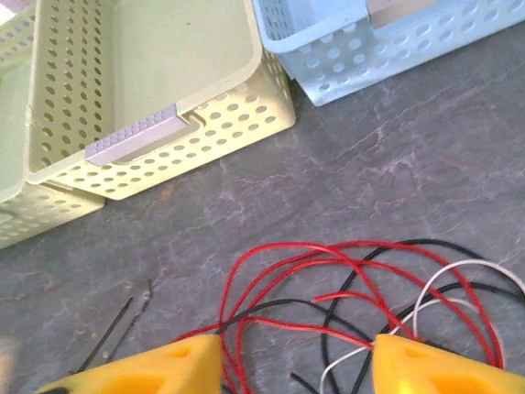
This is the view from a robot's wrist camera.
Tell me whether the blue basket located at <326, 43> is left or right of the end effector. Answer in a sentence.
The blue basket located at <326, 43> is positioned to the gripper's right.
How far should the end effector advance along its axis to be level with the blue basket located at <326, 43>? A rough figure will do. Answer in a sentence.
The blue basket located at <326, 43> lies ahead of the gripper tips, along the gripper axis, by 170 millimetres.
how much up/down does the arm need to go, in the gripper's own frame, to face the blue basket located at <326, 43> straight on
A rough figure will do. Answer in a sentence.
The up/down move of the end effector in its own frame that lines it up with the blue basket located at <326, 43> is 72 millimetres up.
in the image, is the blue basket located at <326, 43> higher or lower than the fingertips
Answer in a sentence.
In the image, the blue basket located at <326, 43> appears higher than the fingertips.
